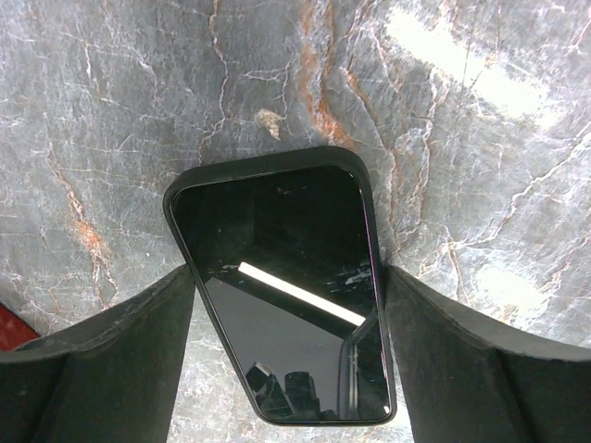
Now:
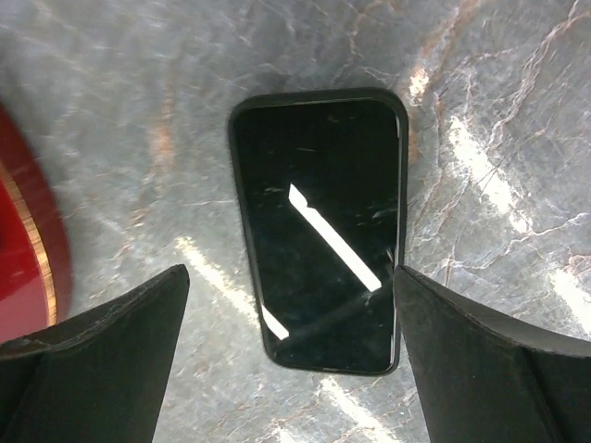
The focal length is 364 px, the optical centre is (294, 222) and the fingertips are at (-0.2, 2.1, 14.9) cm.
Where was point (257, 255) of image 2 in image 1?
[228, 331]
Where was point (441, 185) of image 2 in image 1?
[399, 168]
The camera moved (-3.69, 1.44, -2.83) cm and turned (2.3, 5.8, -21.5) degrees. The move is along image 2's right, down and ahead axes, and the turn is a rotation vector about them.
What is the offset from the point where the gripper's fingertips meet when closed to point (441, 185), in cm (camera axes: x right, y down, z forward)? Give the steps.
In image 1: (399, 168)
Lens distortion: small
Corrected for the turn = (399, 168) rotated by (-2.3, -5.8, 21.5) degrees = (370, 218)
Shift in x = 370 - 441 = -71 px
Pixels from centre = 370 - 294 = 76 px
Depth = (focal length * move right - pixels from centre * move ahead) / shift = (364 * (-3.69) - 76 * (-2.83)) / (-71) = (-1343.16 - (-215.08)) / (-71) = -1128.08 / (-71) = 15.9 cm
Right of the camera = (x - centre x) * depth / focal length = (441 - 294) * 15.9 / 364 = 6.4 cm
Down from the camera = (y - centre y) * depth / focal length = (185 - 222) * 15.9 / 364 = -1.6 cm
From the fingertips = (right, down, depth) - fingertips = (6.4, -1.6, 15.9) - (-0.2, 2.1, 14.9) = (6.6, -3.7, 1.0) cm
Between the fingers? no
